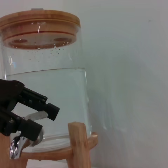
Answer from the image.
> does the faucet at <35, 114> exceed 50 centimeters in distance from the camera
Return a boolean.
false
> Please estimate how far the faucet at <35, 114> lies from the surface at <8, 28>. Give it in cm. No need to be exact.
15 centimeters
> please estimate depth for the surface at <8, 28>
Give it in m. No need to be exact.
0.35 meters
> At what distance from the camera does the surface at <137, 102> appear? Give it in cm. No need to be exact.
44 centimeters
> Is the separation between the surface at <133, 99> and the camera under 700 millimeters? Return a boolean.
true
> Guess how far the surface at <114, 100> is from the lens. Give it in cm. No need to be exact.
47 centimeters
